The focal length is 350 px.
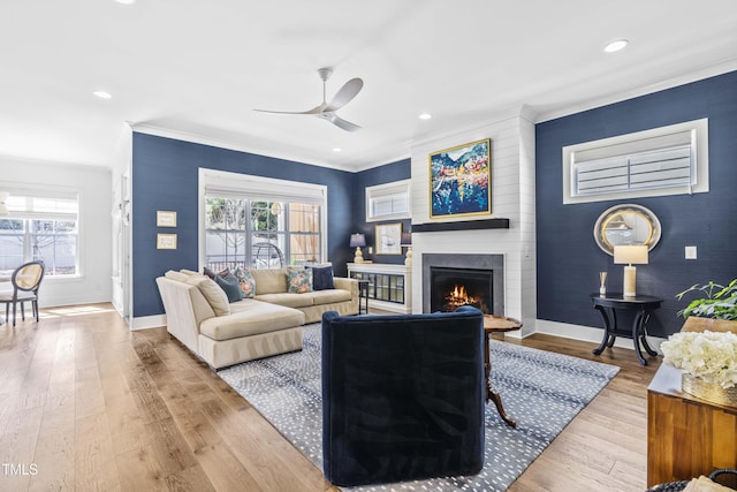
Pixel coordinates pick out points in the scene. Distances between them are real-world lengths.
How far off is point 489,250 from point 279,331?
287 cm

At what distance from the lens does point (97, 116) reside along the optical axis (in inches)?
177

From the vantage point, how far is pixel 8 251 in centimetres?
642

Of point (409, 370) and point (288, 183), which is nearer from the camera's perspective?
point (409, 370)

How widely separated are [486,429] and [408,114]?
12.2 feet

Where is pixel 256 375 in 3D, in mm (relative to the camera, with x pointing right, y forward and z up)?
(-1017, 3135, -1169)

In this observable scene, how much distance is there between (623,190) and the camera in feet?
12.8

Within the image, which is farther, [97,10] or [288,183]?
[288,183]

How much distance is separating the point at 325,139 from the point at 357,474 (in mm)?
4894

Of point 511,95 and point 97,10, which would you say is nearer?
point 97,10

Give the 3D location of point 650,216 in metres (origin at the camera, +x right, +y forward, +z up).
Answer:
(3.01, 3.70, 0.32)

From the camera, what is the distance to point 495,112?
14.5ft

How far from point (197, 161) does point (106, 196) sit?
141 inches

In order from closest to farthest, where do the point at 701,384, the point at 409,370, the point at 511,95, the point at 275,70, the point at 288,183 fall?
the point at 701,384 → the point at 409,370 → the point at 275,70 → the point at 511,95 → the point at 288,183

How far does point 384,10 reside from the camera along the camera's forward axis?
253 centimetres

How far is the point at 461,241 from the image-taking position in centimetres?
496

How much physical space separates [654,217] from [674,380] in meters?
3.13

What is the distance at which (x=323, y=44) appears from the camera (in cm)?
294

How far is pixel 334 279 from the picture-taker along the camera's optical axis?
5805mm

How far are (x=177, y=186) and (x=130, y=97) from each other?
1.47 meters

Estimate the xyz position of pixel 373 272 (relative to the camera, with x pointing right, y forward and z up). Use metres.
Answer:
(0.10, 6.52, -0.50)

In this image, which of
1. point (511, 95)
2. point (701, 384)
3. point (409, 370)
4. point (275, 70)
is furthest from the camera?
point (511, 95)

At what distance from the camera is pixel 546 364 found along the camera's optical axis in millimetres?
3334
